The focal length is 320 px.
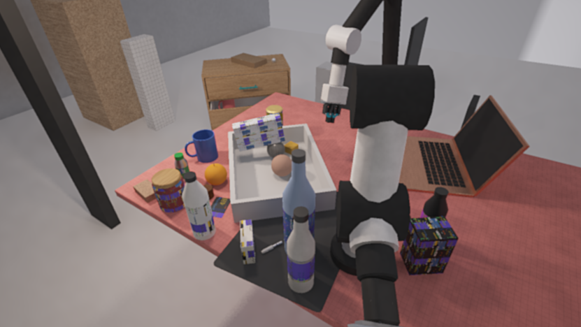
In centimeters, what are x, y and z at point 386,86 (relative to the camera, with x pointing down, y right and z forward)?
(-11.1, 13.8, 46.3)

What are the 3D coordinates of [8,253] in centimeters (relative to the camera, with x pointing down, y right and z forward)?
(50.8, -159.5, 175.4)

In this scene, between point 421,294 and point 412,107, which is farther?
point 421,294

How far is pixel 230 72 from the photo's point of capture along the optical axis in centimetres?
187.7

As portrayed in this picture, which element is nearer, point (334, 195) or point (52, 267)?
point (334, 195)

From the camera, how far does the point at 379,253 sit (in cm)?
48.8

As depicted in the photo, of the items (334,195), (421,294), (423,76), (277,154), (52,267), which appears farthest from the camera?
(52,267)

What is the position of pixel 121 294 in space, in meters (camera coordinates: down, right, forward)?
(0.645, -0.832, 1.538)

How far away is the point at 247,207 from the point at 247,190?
142 millimetres

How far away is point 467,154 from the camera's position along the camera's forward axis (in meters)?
1.099

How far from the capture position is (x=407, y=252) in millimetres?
771

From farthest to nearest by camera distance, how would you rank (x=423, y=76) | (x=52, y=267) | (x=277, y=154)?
(x=52, y=267) > (x=277, y=154) > (x=423, y=76)

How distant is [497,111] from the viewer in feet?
3.407

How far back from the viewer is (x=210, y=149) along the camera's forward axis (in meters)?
1.139

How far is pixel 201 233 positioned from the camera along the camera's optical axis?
85.0 cm

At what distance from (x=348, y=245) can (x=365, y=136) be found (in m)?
0.346

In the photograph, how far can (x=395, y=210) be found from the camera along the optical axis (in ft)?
1.678

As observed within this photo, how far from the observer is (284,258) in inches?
31.91

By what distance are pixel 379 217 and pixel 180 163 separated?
0.727m

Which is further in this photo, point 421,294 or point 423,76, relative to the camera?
point 421,294

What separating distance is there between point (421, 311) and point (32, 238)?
7.038ft

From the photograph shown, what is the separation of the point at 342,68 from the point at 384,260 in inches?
26.19

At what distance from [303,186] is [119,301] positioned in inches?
52.43
